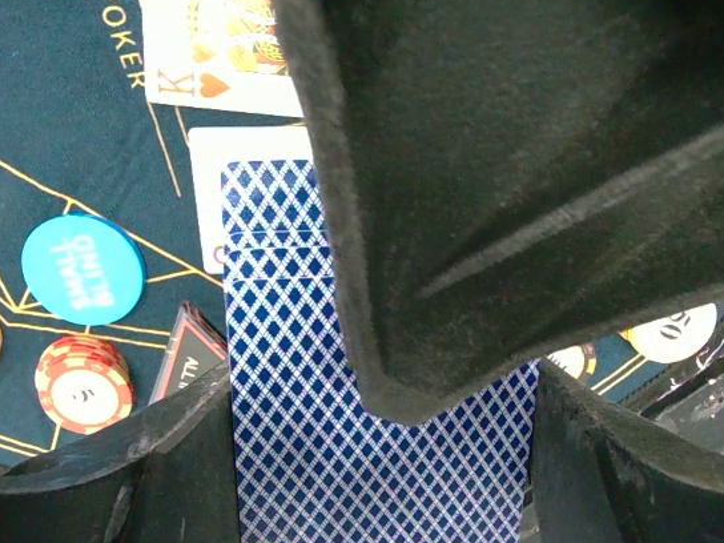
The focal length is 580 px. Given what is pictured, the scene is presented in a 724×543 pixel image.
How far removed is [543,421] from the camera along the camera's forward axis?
0.114 metres

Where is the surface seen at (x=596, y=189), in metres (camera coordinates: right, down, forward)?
(0.024, -0.008, 0.058)

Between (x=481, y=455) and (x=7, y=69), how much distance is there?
0.226 metres

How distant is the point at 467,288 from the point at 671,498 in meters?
0.033

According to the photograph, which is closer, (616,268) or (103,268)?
(616,268)

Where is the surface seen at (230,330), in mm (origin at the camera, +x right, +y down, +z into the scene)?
(-24, 11, 107)

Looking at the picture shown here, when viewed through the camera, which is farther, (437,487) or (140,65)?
(140,65)

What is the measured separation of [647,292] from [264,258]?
0.212 feet

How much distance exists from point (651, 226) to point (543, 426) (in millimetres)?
59

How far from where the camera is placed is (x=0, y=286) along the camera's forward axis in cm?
26.2

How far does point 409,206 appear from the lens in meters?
0.064

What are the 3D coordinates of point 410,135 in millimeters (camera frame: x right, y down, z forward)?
(5, -14, 58)

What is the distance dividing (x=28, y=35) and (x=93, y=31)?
24 mm

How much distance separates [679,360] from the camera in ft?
0.941

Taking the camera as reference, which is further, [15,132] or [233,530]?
[15,132]

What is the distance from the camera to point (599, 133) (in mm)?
57

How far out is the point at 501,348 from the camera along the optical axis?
82 millimetres

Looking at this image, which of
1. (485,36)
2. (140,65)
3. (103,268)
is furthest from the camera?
(103,268)

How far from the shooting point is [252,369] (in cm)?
10.9

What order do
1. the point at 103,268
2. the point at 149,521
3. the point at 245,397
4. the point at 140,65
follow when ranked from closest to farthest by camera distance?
the point at 149,521 < the point at 245,397 < the point at 140,65 < the point at 103,268

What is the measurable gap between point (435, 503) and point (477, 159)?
87mm

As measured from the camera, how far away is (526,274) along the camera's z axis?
0.073 metres

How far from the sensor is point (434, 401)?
89 millimetres
